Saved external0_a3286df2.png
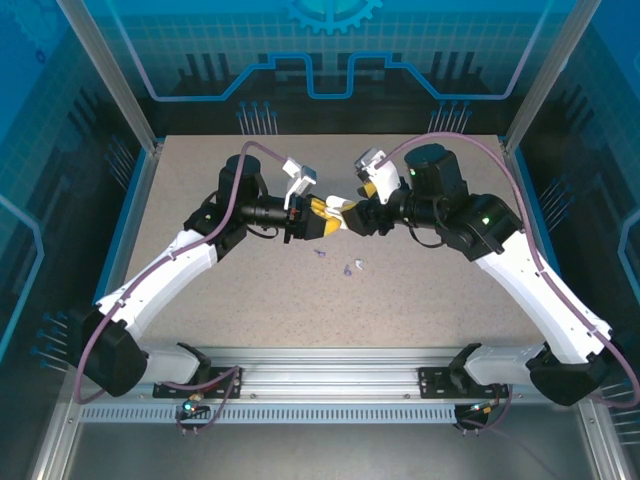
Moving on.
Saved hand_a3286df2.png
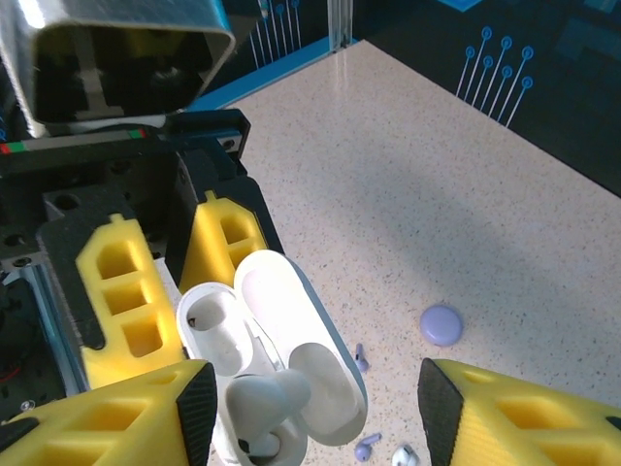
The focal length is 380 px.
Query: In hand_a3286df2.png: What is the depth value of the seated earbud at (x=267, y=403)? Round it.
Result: 0.10 m
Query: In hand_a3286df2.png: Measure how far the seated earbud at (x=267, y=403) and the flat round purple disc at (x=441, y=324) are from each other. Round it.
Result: 0.39 m
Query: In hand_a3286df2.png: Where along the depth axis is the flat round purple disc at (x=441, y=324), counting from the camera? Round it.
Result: 0.45 m
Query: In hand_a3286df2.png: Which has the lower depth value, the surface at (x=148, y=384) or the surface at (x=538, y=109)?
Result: the surface at (x=148, y=384)
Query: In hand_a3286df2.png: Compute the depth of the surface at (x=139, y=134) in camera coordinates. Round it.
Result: 0.13 m
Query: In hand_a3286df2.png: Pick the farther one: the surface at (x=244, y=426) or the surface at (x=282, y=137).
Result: the surface at (x=282, y=137)
